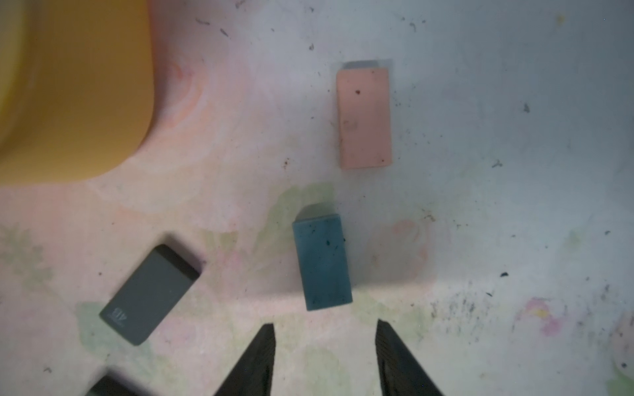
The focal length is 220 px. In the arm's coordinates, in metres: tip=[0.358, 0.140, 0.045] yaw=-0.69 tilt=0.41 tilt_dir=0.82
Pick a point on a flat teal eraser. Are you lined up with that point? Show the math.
Flat teal eraser: pixel (322, 262)
Spot straight below the gripper: (319, 305)
Gap right in the image ≈ 0.001 m
Gap up in the image ≈ 0.022 m
Image right, in the arm's axes = (cos(yaw), sin(yaw)) = (cos(-0.69), sin(-0.69)) = (0.771, -0.637)
Image up, in the arm's axes = (-sin(yaw), cos(yaw)) = (0.637, 0.771)
Move = gap right × image right + gap up × image up = 0.001 × (0.771, -0.637) + 0.022 × (0.637, 0.771) = (0.015, 0.016) m
Goal = tip + move = (0.358, 0.140) + (0.015, 0.016) = (0.373, 0.156) m
Distance to move = √(0.015² + 0.016²) = 0.022 m
Lined up (within 0.02 m)? 0.022 ≥ 0.02, so no
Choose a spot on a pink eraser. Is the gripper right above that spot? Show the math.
Pink eraser: pixel (365, 118)
Spot straight below the gripper: (319, 305)
Gap right in the image ≈ 0.022 m
Gap up in the image ≈ 0.090 m
Image right, in the arm's axes = (cos(yaw), sin(yaw)) = (cos(-0.69), sin(-0.69)) = (0.771, -0.637)
Image up, in the arm's axes = (-sin(yaw), cos(yaw)) = (0.637, 0.771)
Move = gap right × image right + gap up × image up = 0.022 × (0.771, -0.637) + 0.090 × (0.637, 0.771) = (0.074, 0.055) m
Goal = tip + move = (0.358, 0.140) + (0.074, 0.055) = (0.432, 0.195) m
Distance to move = √(0.074² + 0.055²) = 0.092 m
Lined up (within 0.02 m)? 0.092 ≥ 0.02, so no
